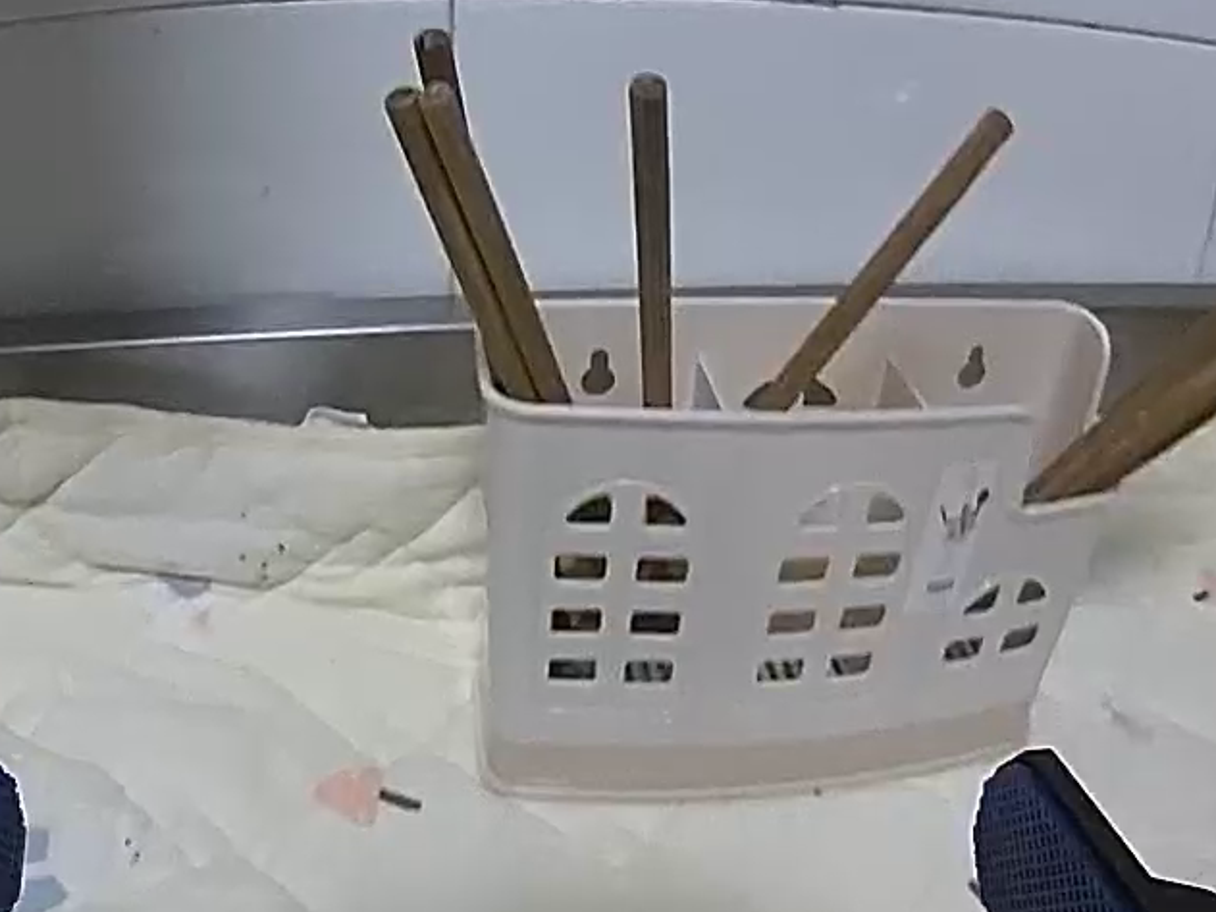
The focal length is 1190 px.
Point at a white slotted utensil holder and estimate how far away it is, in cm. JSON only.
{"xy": [729, 594], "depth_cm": 32.2}
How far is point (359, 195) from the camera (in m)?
0.401
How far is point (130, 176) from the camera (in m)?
0.387
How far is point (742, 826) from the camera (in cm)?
35.1
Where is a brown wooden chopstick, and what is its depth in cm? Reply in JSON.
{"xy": [868, 282], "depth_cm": 26.9}
